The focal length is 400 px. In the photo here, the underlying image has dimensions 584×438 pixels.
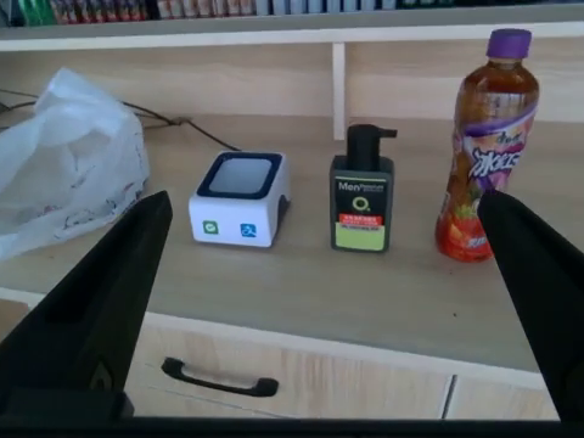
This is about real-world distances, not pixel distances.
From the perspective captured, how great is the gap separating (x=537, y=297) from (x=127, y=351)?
3.76 inches

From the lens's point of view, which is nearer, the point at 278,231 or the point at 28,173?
the point at 278,231

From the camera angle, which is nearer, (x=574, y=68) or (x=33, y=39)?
(x=574, y=68)

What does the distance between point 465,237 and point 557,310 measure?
1.080 ft

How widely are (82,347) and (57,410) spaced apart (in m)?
0.015

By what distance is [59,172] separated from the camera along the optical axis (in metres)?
0.557

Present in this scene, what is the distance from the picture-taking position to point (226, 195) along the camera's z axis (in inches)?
17.45

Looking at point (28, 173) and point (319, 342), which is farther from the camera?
point (28, 173)

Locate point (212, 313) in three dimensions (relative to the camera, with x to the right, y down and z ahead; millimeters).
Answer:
(-76, 90, 382)

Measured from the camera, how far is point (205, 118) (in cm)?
77.8

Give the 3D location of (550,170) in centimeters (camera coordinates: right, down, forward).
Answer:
(34.5, -6.4, 52.0)

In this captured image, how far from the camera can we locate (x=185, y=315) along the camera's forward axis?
1.258 ft

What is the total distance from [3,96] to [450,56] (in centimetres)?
94.5

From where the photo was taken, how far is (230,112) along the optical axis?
78.8 centimetres

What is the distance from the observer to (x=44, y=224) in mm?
464

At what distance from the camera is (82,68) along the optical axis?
2.662 ft

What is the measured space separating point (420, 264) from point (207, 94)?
55.3 centimetres

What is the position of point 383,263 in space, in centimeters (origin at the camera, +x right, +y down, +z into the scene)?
(9.7, 4.7, 41.8)

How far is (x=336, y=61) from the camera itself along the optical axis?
2.054ft

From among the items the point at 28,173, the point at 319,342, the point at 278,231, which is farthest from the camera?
the point at 28,173

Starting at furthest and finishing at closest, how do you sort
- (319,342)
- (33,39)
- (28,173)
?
(33,39) → (28,173) → (319,342)

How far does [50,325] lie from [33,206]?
0.519 meters

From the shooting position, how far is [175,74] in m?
0.764
